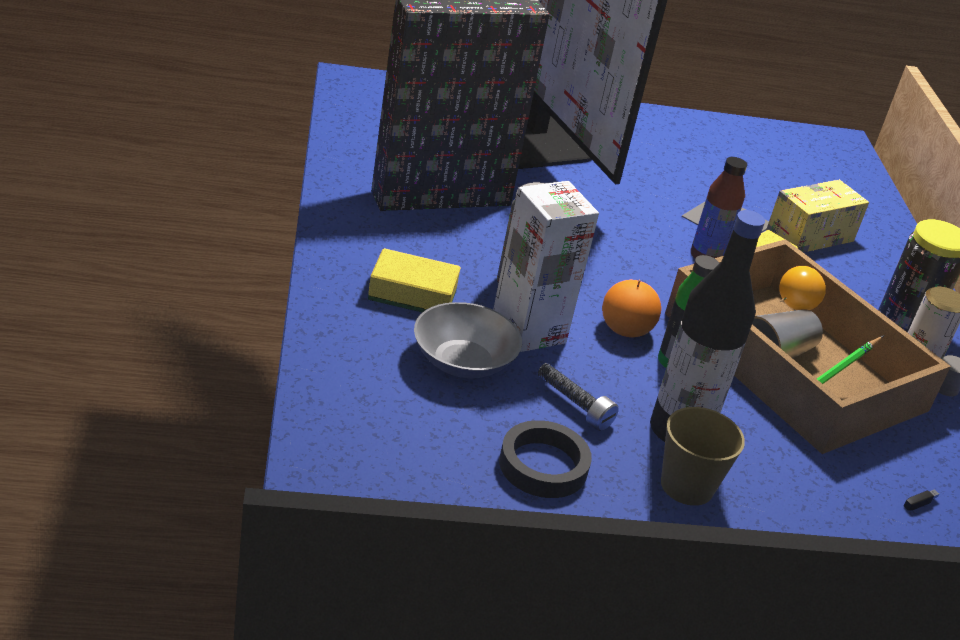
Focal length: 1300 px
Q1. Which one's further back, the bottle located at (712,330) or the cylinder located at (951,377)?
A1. The cylinder.

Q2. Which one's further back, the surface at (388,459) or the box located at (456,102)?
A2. The box located at (456,102).

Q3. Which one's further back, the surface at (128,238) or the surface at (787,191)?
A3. The surface at (128,238).

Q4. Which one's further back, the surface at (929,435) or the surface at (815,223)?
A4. The surface at (815,223).

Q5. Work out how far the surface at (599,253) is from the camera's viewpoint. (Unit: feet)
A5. 6.0 feet.

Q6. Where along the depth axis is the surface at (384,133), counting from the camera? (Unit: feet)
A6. 5.9 feet.

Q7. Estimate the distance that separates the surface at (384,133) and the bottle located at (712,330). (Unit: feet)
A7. 2.0 feet.

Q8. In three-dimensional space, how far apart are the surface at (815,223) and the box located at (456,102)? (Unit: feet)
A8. 1.8 feet.

